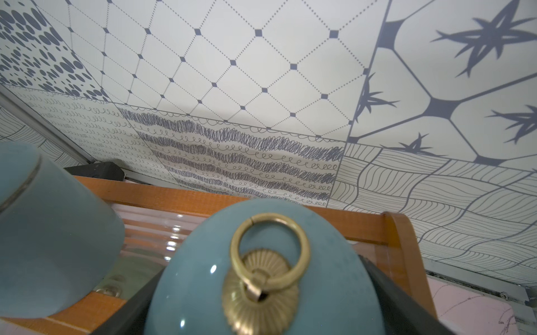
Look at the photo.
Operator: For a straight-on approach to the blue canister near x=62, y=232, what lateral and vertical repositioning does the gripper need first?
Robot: Left by 12.5 centimeters / up by 0.2 centimeters.
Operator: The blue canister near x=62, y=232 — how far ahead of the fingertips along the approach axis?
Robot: About 2.1 centimeters.
